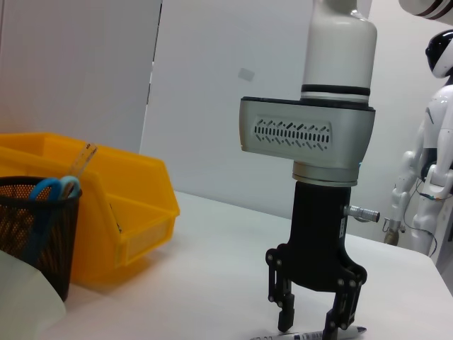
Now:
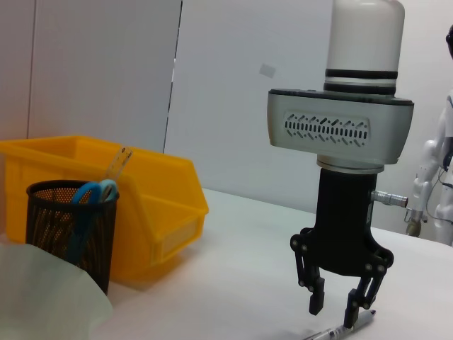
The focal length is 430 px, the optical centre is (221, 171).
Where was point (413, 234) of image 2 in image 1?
[391, 243]
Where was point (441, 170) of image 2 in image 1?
[418, 180]
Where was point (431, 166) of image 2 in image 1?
[409, 177]
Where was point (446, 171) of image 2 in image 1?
[423, 181]
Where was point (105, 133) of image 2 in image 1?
[77, 132]
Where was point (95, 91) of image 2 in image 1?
[67, 88]
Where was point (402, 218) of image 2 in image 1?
[380, 228]
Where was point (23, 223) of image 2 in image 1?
out of view
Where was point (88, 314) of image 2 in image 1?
[39, 315]
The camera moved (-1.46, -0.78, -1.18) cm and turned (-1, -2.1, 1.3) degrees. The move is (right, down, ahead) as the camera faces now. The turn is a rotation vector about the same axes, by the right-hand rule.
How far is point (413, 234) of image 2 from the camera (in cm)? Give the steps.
Match in image 1: (391, 243)
Lens distortion: small
Without the rotation = (391, 243) rotated by (1, 2.1, -1.3) degrees = (411, 232)
Disparity in x = 411 - 413 = -2 px, too small to triangulate
Estimated depth ≈ 228.7 cm
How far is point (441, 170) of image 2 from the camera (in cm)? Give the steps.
Match in image 1: (418, 180)
Lens distortion: small
Without the rotation = (418, 180) rotated by (1, 2.1, -1.3) degrees = (437, 168)
Disparity in x = 437 - 441 = -4 px, too small to triangulate
Estimated depth ≈ 211.7 cm
